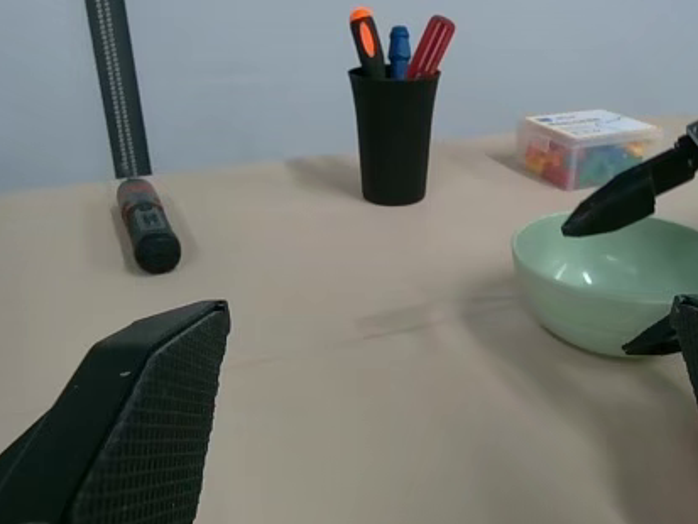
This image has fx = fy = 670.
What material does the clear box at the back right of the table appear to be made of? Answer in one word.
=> Plastic
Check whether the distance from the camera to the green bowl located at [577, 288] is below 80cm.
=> yes
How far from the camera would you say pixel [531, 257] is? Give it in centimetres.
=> 41
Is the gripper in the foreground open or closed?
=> The gripper is open.
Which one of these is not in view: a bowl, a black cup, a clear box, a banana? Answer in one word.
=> Banana
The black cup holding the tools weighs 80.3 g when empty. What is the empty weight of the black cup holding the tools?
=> The black cup weighs 80.3 g when empty.
